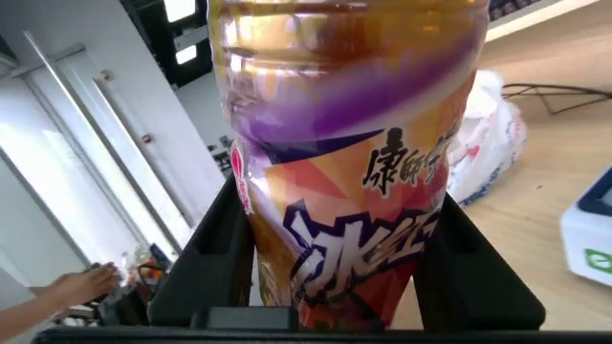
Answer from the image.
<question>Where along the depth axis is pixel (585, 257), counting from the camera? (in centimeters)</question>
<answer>approximately 22.5 centimeters</answer>
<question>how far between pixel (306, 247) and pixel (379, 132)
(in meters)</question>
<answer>approximately 0.035 meters</answer>
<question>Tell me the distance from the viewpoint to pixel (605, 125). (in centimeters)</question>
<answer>approximately 40.7 centimeters</answer>
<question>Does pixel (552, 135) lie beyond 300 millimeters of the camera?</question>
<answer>yes</answer>
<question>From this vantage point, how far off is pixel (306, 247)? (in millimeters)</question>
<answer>approximately 79 millimeters</answer>
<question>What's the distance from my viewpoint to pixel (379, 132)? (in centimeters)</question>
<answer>approximately 6.4 centimeters</answer>
